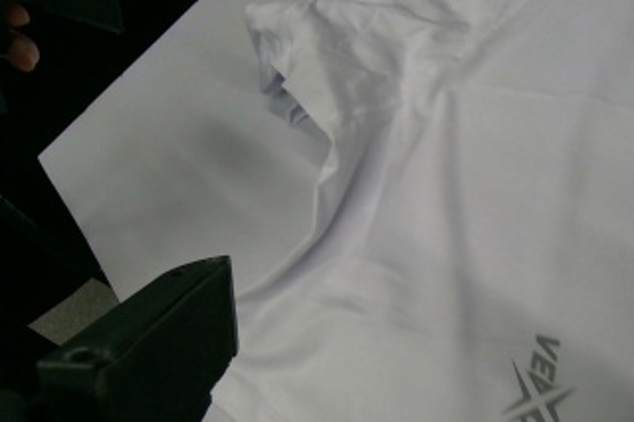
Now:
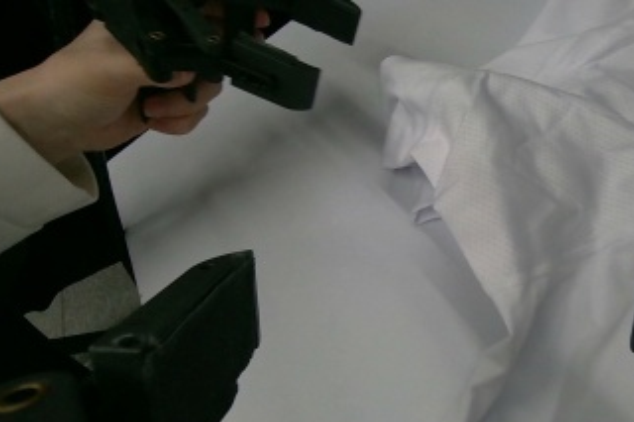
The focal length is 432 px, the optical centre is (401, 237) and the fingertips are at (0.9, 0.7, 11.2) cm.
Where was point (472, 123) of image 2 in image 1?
[301, 27]
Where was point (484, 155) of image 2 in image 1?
[311, 45]
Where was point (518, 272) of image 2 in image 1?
[338, 111]
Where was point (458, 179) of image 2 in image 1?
[297, 65]
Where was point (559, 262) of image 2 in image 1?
[376, 110]
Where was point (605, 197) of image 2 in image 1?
[406, 66]
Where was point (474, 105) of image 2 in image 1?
[303, 17]
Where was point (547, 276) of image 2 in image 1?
[365, 115]
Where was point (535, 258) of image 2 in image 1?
[353, 104]
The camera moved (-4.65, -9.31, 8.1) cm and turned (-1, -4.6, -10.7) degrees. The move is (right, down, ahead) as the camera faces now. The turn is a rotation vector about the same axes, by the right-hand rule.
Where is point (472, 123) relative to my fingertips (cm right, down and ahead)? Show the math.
Same point in image 1: (301, 27)
Lens distortion: small
Corrected for the turn = (301, 27) rotated by (1, 4.6, 10.7) degrees = (377, 8)
Disparity in y = 8 - 123 = -115 px
Pixels from centre = 8 - 237 = -229 px
Depth = (focal length * move down - pixels from centre * move ahead) / disparity = (432 * (-9.31) - (-229) * 8.1) / (-115) = (-4021.92 - (-1854.9)) / (-115) = -2167.02 / (-115) = 18.8 cm
Right of the camera = (x - centre x) * depth / focal length = (472 - 401) * 18.8 / 432 = 3.1 cm
Down from the camera = (y - centre y) * depth / focal length = (123 - 237) * 18.8 / 432 = -5.0 cm
Offset = (right, down, depth) - fingertips = (3.1, -5.0, 18.8) - (0.9, 0.7, 11.2) = (2.2, -5.7, 7.6) cm
Between the fingers? no
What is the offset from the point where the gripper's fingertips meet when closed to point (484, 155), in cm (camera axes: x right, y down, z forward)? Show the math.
Same point in image 1: (311, 45)
Lens distortion: small
Corrected for the turn = (311, 45) rotated by (1, 4.6, 10.7) degrees = (384, 28)
Disparity in y = 28 - 155 = -127 px
Pixels from centre = 28 - 237 = -209 px
Depth = (focal length * move down - pixels from centre * move ahead) / disparity = (432 * (-9.31) - (-209) * 8.1) / (-127) = (-4021.92 - (-1692.9)) / (-127) = -2329.02 / (-127) = 18.3 cm
Right of the camera = (x - centre x) * depth / focal length = (484 - 401) * 18.3 / 432 = 3.5 cm
Down from the camera = (y - centre y) * depth / focal length = (155 - 237) * 18.3 / 432 = -3.5 cm
Offset = (right, down, depth) - fingertips = (3.5, -3.5, 18.3) - (0.9, 0.7, 11.2) = (2.6, -4.2, 7.1) cm
Between the fingers? no
